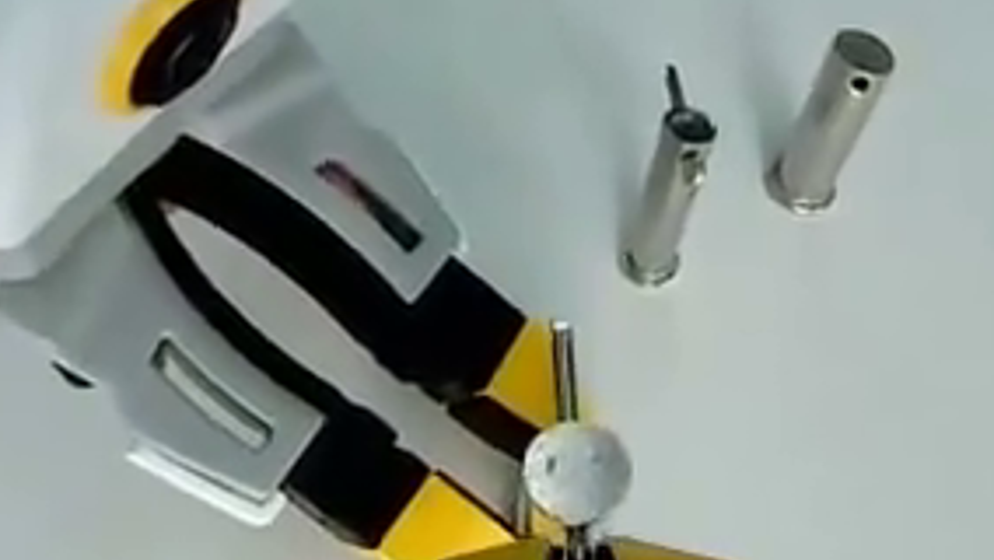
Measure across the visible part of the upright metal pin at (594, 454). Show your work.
Real size ≈ 1.7 cm
Opposite edges: (534, 443), (627, 461)
Apparent size = √((627 - 534)² + (461 - 443)²) = 95 px
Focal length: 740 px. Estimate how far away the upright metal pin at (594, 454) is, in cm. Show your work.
Distance = focal length × real size / apparent size = 740 × 1.7 / 95 = 13.2 cm
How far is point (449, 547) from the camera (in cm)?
13.2
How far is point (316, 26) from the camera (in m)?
0.281
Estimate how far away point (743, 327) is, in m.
0.212
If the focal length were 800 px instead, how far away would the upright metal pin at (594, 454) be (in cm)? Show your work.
Distance = focal length × real size / apparent size = 800 × 1.7 / 95 = 14.3 cm
